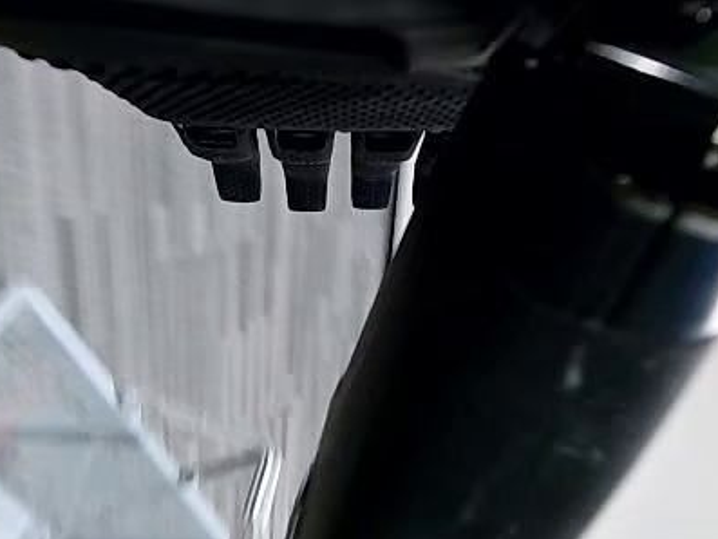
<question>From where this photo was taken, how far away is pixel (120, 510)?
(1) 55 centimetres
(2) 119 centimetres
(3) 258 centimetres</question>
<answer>1</answer>
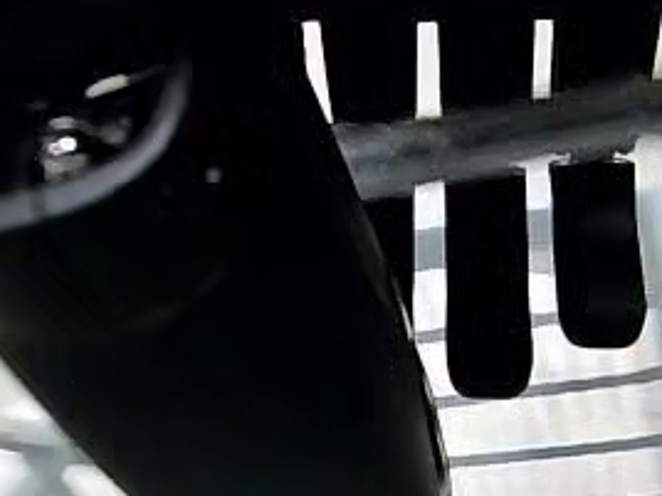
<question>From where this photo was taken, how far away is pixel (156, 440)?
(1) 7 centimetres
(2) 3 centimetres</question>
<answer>1</answer>
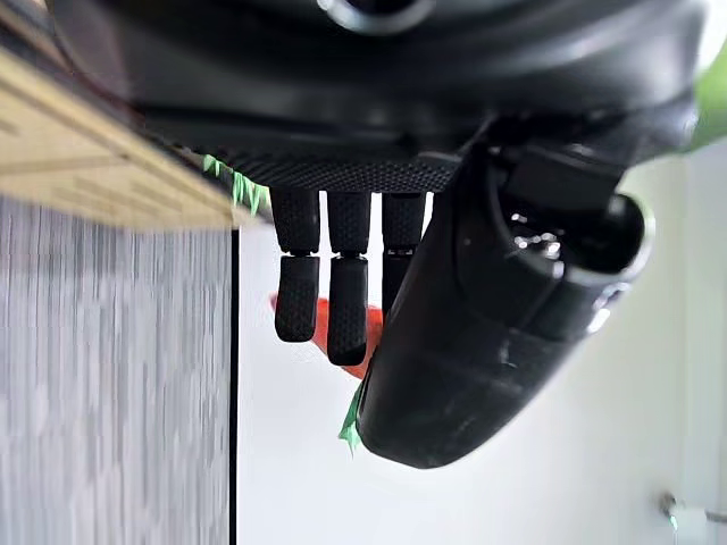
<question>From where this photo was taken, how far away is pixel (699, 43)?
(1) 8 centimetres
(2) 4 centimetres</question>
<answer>2</answer>
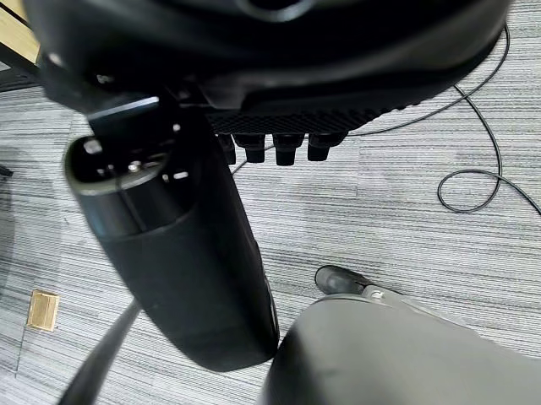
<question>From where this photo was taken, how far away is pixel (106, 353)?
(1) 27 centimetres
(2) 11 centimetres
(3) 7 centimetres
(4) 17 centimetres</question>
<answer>2</answer>
